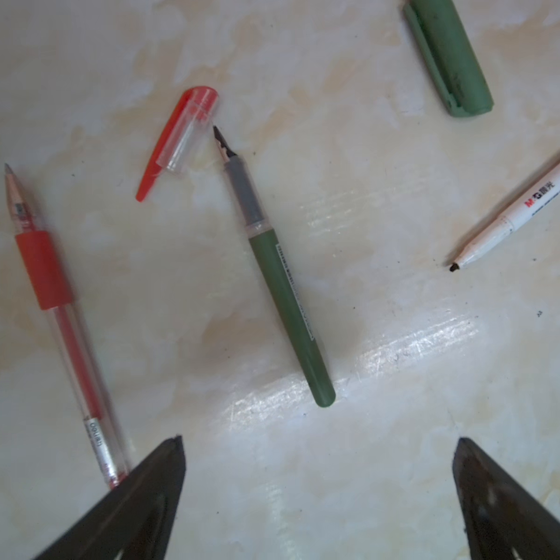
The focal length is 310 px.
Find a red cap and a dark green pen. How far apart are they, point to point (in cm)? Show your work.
Red cap: at (189, 121), depth ≈ 13.1 cm
Dark green pen: at (264, 240), depth ≈ 13.3 cm
Offset in the image plane ≈ 5.6 cm
Depth offset = 13.3 − 13.1 = 0.2 cm
Straight-line distance = √(offset in the image plane² + depth offset²) = √(5.6² + 0.2²) = 5.6 cm
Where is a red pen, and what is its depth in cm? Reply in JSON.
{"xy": [33, 240], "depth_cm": 12.5}
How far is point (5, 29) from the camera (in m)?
0.123
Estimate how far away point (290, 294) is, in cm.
13.7
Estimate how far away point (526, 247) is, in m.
0.155
